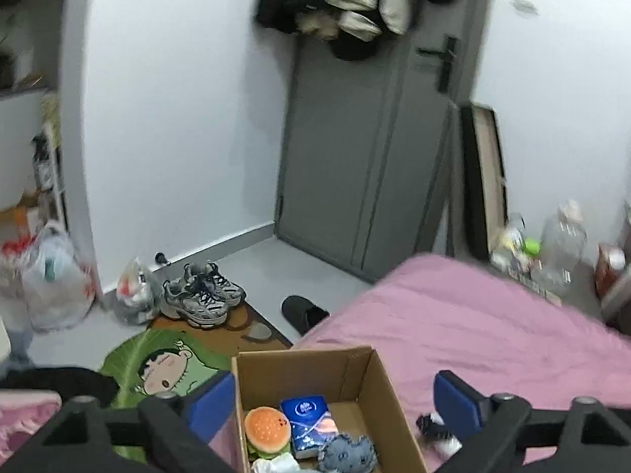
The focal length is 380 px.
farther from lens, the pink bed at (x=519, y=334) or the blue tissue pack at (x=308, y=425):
the pink bed
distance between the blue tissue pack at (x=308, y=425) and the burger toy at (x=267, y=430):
4.5 centimetres
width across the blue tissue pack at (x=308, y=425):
4.7 centimetres
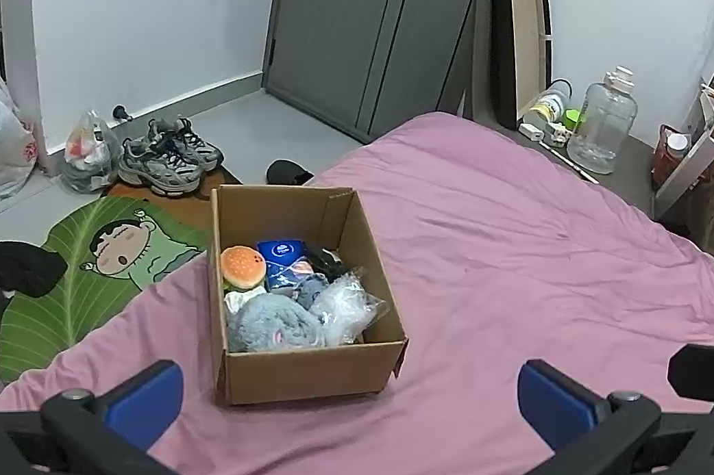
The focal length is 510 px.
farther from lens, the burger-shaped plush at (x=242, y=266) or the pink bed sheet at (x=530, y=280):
the pink bed sheet
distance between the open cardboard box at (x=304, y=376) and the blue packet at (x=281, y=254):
17.0 centimetres
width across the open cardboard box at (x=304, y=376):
16.3 centimetres
